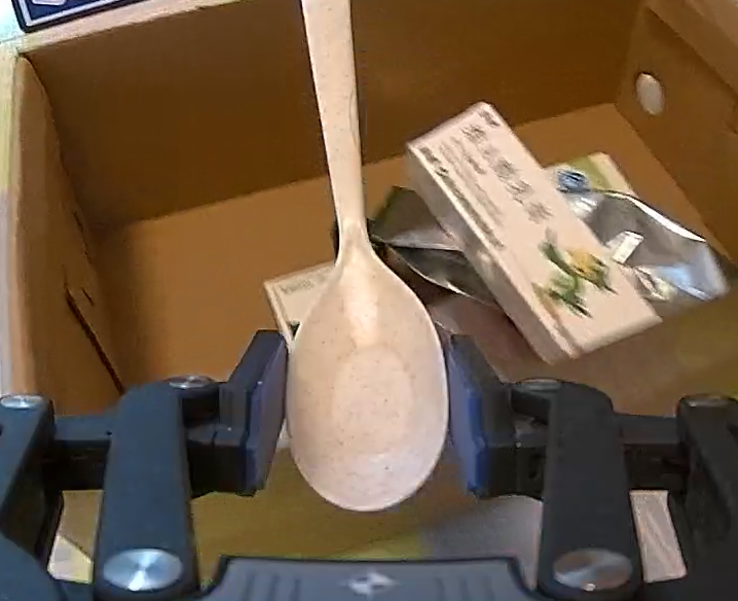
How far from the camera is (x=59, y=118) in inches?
13.10

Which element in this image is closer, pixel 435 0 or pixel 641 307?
pixel 641 307

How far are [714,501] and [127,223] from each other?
1.224 feet

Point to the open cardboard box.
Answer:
[56,169]

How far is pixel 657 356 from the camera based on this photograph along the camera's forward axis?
0.241 meters

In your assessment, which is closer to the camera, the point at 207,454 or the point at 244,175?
the point at 207,454

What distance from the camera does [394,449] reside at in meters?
0.155

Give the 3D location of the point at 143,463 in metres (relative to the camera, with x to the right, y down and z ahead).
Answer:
(-0.025, 0.019, 0.084)

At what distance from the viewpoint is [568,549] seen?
0.225 feet

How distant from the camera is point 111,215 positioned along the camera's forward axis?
0.395 m

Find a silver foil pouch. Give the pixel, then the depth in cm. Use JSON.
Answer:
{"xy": [652, 246], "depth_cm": 30.8}

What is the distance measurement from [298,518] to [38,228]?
0.451ft

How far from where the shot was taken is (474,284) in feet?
1.005

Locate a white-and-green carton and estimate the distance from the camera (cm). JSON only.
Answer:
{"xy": [528, 231], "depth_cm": 28.5}

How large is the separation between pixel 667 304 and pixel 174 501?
0.865 ft

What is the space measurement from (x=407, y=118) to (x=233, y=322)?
145mm

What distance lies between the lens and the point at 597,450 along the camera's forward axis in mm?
88

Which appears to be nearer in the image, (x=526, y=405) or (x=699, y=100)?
(x=526, y=405)

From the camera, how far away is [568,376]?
222 mm

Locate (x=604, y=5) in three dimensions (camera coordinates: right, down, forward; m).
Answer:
(0.131, -0.158, 0.386)
